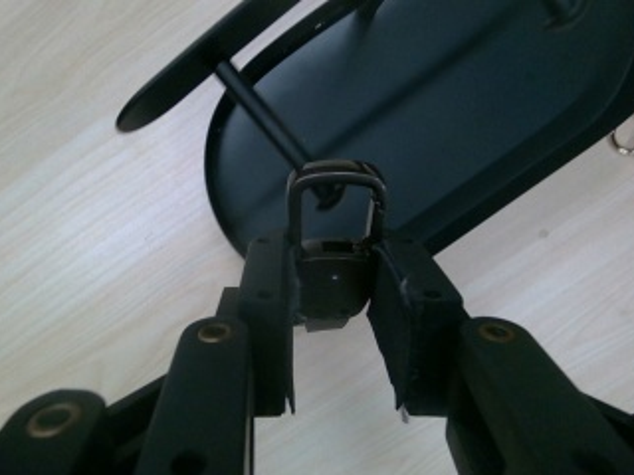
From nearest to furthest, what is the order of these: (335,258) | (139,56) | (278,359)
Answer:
(278,359) → (335,258) → (139,56)

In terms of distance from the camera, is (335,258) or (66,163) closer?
(335,258)

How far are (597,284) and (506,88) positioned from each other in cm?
14.7

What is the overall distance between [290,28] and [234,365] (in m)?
0.241

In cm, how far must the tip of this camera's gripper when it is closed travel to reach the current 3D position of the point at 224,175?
17.0

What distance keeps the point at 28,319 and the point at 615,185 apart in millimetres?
396

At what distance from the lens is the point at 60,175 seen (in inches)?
10.19

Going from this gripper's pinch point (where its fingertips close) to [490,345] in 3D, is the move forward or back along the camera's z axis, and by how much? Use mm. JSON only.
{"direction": "back", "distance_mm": 44}

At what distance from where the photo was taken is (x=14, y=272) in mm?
264

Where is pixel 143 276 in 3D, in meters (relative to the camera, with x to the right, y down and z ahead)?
(-0.113, 0.025, 0.272)

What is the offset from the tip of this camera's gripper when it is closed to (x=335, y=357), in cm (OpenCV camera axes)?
(1.0, 7.4, 17.9)

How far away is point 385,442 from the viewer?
305mm

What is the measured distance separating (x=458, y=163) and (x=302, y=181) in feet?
0.669

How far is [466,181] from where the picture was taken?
0.282m

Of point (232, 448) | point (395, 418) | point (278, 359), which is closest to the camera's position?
point (232, 448)

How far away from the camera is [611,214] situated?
296 millimetres

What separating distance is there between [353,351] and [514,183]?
0.497 ft

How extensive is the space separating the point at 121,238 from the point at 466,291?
0.229 metres

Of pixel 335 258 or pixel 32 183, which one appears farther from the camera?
pixel 32 183

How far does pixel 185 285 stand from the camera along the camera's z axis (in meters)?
0.276

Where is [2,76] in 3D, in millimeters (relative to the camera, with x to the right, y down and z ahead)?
(-190, -98, 248)

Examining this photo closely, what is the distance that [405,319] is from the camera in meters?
0.081

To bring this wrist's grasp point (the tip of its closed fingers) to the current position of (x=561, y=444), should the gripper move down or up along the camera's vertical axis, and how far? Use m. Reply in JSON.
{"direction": "down", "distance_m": 0.016}

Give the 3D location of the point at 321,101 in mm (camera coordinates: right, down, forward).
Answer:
(3, -84, 265)

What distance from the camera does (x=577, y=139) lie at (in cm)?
27.7

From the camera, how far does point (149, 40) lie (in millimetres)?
253

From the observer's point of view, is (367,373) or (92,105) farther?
(367,373)
